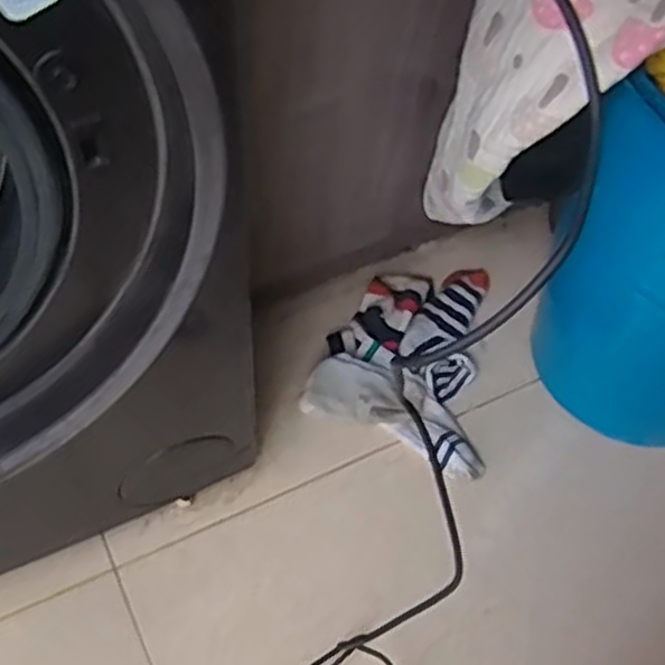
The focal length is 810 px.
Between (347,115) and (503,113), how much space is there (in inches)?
6.83

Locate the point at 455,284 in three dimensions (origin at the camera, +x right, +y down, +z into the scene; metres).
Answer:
(0.145, -0.055, 0.959)

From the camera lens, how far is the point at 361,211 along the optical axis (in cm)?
85.0

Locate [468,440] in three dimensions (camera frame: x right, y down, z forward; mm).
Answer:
(147, 118, 872)

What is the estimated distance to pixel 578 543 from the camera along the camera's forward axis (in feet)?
2.725

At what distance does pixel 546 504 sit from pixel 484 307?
24.6cm

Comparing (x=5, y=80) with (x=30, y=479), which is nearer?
(x=5, y=80)

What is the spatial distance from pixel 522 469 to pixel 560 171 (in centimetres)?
36.5

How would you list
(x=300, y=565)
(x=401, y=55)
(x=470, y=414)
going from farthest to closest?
(x=470, y=414) → (x=300, y=565) → (x=401, y=55)

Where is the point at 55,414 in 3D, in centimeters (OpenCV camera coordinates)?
(-20.9, 6.2, 60.4)

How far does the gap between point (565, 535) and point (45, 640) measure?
0.526 m

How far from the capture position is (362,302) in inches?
37.01

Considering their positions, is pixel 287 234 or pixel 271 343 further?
pixel 271 343

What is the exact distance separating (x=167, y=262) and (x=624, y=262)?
0.374 m

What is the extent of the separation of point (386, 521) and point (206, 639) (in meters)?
0.216

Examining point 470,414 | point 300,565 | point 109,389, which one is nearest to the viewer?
point 109,389

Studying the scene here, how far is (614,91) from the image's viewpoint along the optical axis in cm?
55.7

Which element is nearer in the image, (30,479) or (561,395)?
(30,479)

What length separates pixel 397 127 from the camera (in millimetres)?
788

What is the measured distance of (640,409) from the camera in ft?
2.723

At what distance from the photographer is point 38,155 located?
43.8 cm

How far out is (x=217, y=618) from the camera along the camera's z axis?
766mm

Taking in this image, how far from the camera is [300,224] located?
0.817 meters
